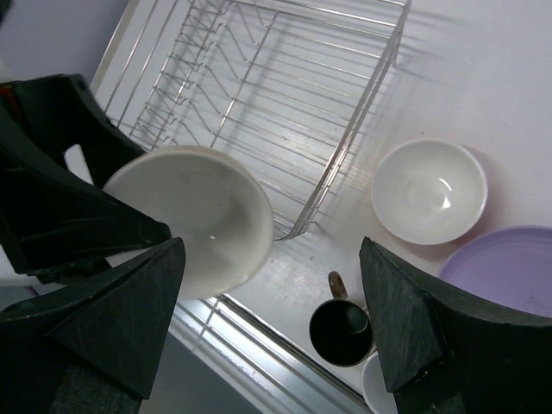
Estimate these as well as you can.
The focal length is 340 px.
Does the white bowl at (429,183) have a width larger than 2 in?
yep

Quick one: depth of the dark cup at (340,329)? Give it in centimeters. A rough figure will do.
That's 40 cm.

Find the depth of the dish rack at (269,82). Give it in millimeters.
Roughly 526 mm.

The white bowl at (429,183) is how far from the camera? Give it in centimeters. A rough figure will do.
Its depth is about 41 cm.

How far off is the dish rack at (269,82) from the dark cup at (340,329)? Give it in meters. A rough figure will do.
My estimate is 0.37 m.

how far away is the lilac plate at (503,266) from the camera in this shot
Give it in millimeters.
It's 370 mm away.

